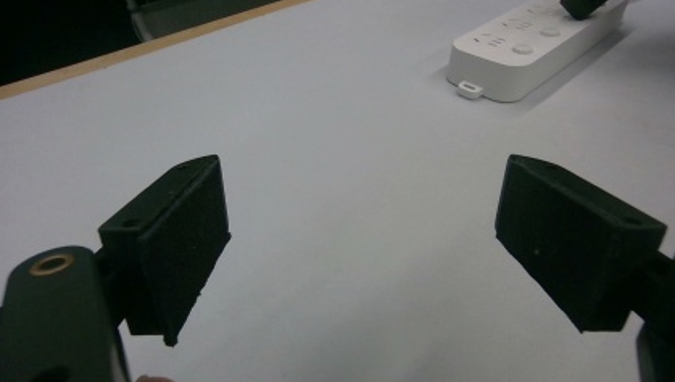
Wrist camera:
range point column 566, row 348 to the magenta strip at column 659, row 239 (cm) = Not visible
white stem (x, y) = White stem not visible
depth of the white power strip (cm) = 26.8
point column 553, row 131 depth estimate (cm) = 24.7
